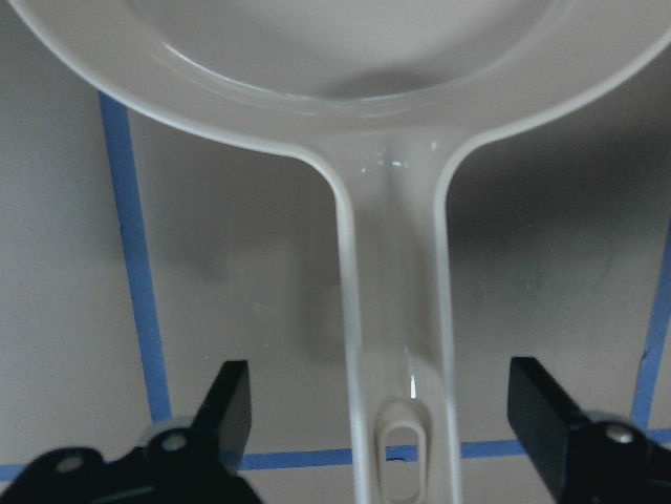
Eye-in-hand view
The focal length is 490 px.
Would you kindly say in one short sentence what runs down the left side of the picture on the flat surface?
It is a blue strip that looks like tape.
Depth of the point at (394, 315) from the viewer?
roughly 5.5 inches
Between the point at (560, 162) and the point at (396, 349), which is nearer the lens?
the point at (396, 349)
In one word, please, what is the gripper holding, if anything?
Nothing
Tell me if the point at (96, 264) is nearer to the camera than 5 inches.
no
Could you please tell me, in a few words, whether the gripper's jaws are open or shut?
They are open
